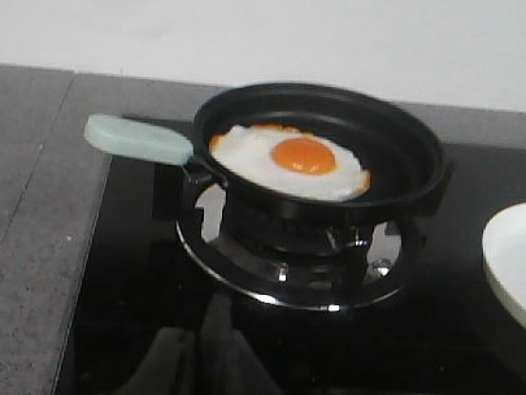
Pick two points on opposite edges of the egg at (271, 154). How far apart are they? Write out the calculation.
Actual size ~ 10.6 cm
Edge pixels: (216, 136), (368, 187)
Apparent size = sqrt((368 - 216)**2 + (187 - 136)**2) = 160 px
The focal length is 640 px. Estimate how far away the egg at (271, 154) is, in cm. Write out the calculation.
Distance from the camera = focal length * actual size / apparent size = 640 * 10.6 / 160 = 42.4 cm
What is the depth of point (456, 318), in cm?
41.3
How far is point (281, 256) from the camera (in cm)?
42.3
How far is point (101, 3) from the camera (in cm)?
64.2
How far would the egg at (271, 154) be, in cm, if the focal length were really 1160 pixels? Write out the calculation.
Distance from the camera = focal length * actual size / apparent size = 1160 * 10.6 / 160 = 76.8 cm
